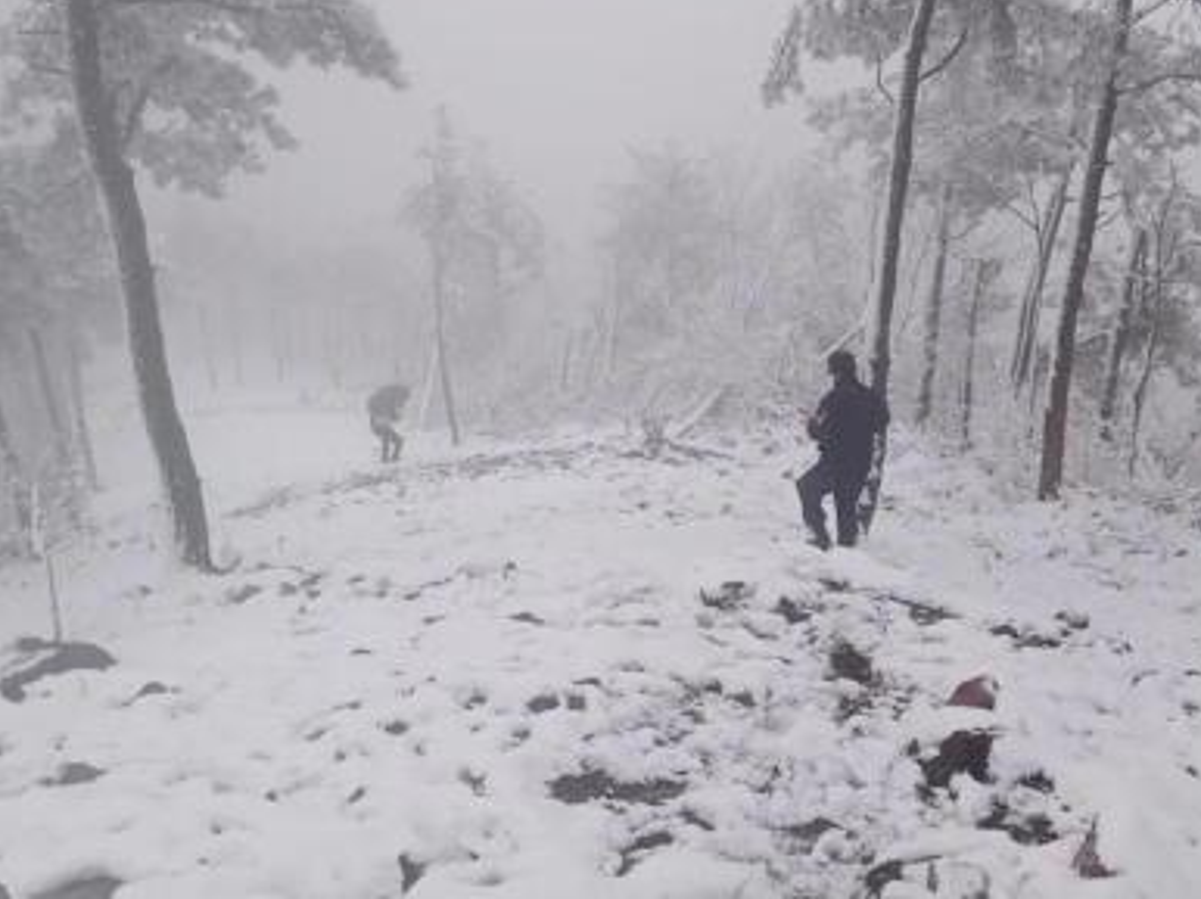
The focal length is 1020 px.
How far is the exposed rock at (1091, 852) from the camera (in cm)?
429.3
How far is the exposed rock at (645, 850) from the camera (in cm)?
477.0
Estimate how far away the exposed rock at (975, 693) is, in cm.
582.2
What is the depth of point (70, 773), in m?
5.930
